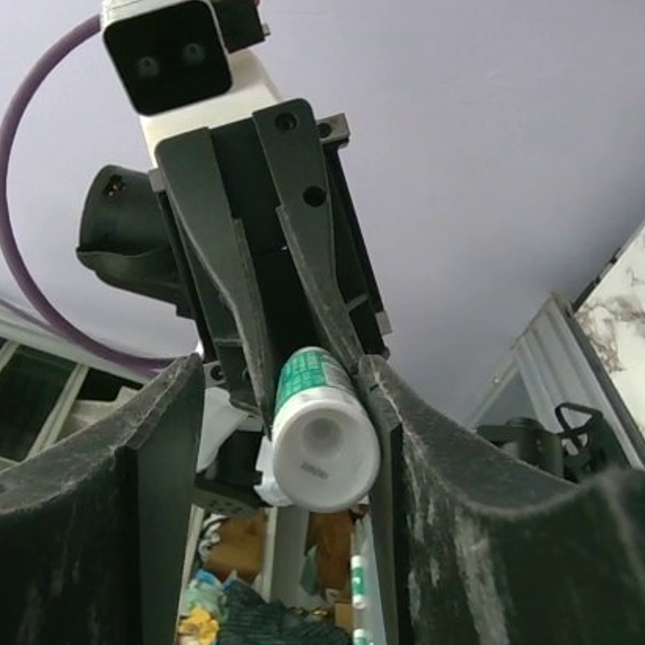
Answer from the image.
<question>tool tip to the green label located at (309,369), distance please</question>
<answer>1.3 cm</answer>
